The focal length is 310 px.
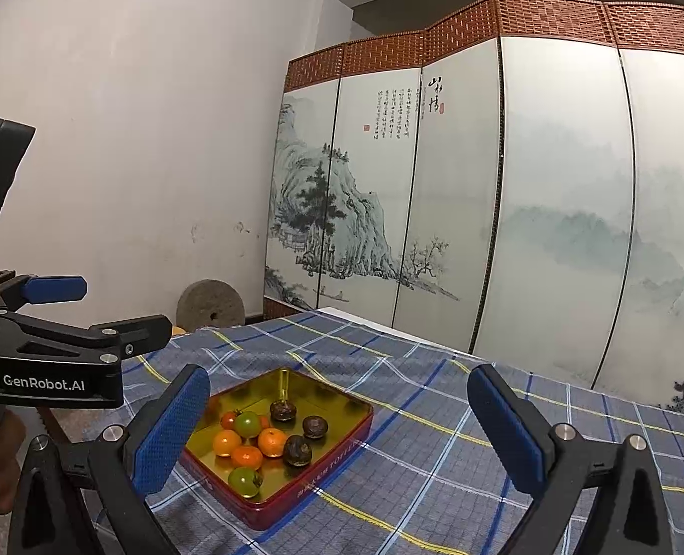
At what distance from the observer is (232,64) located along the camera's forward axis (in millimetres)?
1516

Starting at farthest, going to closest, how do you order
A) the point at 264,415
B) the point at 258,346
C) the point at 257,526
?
the point at 258,346, the point at 264,415, the point at 257,526

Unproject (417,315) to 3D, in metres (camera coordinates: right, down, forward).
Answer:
(0.329, 0.166, 1.313)

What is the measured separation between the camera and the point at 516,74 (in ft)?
2.576

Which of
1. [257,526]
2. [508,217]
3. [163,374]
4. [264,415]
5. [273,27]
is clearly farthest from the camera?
[273,27]

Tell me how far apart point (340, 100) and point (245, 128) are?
64.5 centimetres

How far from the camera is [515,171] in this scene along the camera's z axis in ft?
2.848

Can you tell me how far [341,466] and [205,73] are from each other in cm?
200.3

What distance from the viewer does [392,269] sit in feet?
4.763

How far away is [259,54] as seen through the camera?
5.303 ft

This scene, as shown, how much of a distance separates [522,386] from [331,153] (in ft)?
4.781

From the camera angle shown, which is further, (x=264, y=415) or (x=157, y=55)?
(x=157, y=55)

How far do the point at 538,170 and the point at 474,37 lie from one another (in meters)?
0.649

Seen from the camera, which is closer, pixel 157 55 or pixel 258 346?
pixel 258 346

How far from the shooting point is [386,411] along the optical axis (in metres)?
0.468

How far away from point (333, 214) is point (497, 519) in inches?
60.78

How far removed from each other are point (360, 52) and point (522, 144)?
112.0cm

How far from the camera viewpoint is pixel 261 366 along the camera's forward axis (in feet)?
1.765

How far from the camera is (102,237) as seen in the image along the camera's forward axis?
1270mm

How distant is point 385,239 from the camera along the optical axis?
4.792 ft

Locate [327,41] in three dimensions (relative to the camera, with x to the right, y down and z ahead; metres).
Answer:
(-0.106, -1.860, 1.904)

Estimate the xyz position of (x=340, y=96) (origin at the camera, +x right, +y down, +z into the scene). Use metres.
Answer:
(-0.007, -1.015, 1.516)
